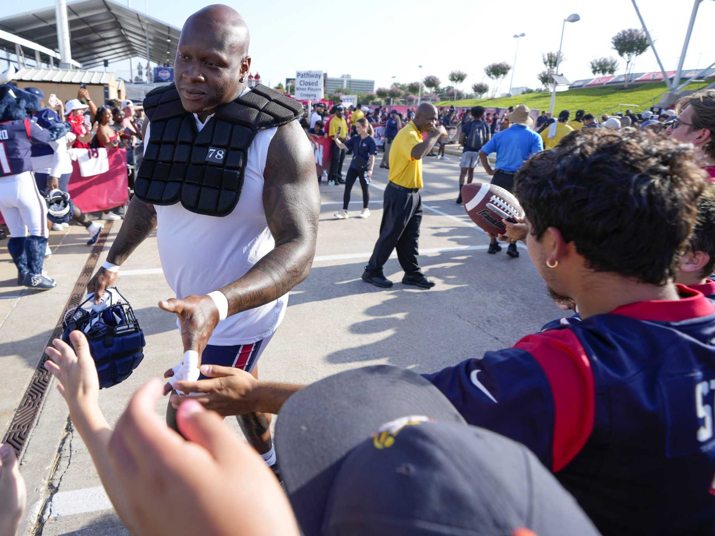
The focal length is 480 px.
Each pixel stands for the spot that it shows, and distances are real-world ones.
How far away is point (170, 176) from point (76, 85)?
57.1ft

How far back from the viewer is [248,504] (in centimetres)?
54

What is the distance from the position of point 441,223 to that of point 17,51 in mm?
22473

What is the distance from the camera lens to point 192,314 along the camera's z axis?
1.30m

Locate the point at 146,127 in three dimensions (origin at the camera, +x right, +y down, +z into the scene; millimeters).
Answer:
(-1045, -694, 2344)

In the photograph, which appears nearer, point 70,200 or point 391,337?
point 391,337

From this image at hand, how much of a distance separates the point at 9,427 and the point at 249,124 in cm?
248

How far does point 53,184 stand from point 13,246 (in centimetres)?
157

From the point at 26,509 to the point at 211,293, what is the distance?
1.85 metres

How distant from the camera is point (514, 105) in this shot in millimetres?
42889

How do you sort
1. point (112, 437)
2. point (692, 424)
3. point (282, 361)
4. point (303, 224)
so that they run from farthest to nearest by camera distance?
1. point (282, 361)
2. point (303, 224)
3. point (692, 424)
4. point (112, 437)

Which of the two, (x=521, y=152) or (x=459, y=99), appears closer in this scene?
(x=521, y=152)

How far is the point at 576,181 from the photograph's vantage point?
40.8 inches

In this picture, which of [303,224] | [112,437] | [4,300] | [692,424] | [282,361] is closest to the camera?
[112,437]

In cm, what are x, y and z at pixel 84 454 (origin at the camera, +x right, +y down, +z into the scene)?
(-157, 107, 272)

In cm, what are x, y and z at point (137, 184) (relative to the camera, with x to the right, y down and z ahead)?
(-98, -37, 212)

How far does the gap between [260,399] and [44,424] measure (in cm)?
241

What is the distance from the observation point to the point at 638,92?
4032 cm

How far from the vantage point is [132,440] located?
59cm

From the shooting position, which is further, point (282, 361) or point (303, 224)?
point (282, 361)

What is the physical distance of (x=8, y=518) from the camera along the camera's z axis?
136cm

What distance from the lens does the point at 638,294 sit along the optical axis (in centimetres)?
106

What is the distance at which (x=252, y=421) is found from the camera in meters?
2.26
